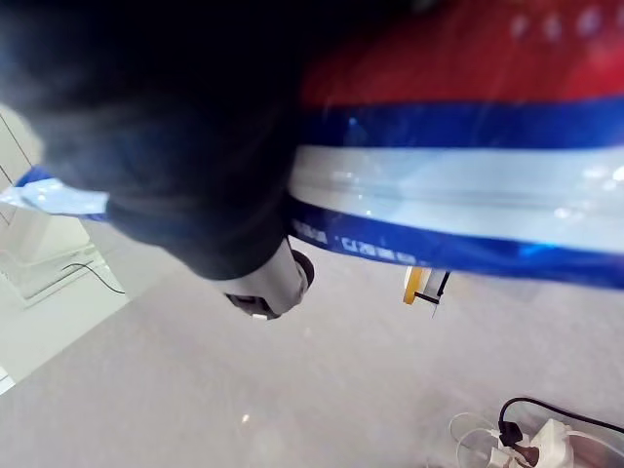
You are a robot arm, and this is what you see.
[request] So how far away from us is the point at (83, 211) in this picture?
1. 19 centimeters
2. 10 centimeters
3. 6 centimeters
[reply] 2
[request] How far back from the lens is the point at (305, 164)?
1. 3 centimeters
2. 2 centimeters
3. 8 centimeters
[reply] 3
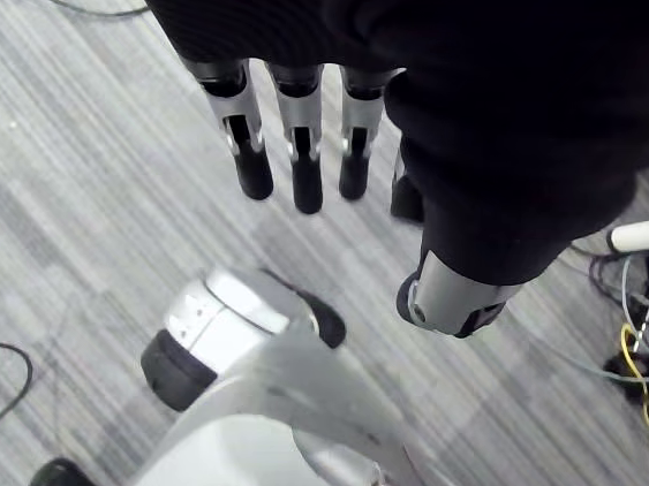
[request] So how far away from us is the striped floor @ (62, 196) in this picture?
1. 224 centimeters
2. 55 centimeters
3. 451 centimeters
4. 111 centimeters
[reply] 2
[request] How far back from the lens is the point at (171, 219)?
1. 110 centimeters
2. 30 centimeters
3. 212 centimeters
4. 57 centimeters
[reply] 4
